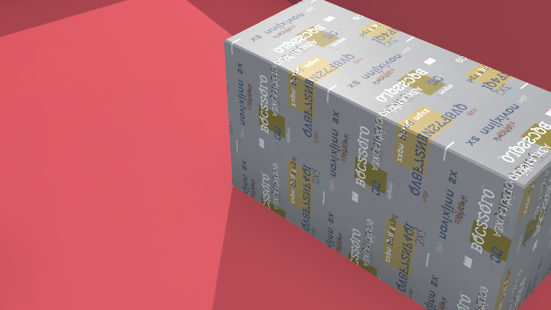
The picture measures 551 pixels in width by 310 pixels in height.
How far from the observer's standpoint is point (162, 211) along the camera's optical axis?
0.41 metres

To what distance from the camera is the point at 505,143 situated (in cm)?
30.2

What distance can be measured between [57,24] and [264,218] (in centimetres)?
27.1

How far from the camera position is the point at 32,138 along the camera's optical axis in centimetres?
46.4

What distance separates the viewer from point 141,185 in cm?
42.9

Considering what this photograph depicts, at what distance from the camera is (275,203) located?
15.93 inches

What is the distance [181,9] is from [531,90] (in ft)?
1.10

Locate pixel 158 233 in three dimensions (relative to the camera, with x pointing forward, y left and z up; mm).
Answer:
(398, 61, -41)

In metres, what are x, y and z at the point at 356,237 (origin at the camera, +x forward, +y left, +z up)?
(0.368, -0.039, -0.040)

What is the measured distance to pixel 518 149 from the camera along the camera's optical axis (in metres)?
0.30

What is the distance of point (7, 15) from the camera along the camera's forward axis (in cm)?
59.1

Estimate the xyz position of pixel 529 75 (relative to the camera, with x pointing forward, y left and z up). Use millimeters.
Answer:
(419, -140, 44)

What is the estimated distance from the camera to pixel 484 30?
0.43 m

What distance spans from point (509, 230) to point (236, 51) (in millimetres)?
153

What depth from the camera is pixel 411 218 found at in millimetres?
334

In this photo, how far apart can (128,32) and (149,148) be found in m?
0.15
